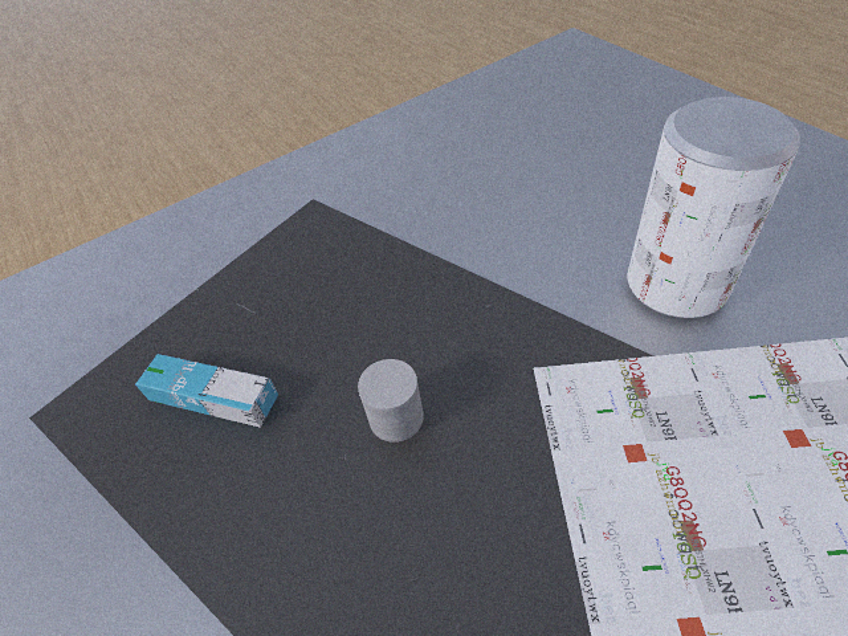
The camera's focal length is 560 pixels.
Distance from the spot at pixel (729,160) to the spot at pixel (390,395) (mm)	210 millimeters
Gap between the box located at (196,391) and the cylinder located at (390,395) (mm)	62 millimeters
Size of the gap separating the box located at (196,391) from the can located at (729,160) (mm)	244 millimeters
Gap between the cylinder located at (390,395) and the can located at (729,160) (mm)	164 millimeters
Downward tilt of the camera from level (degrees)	49°
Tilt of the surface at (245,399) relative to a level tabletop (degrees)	1°
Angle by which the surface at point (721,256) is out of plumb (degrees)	0°
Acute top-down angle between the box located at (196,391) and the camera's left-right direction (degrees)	17°
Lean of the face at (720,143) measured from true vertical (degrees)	90°
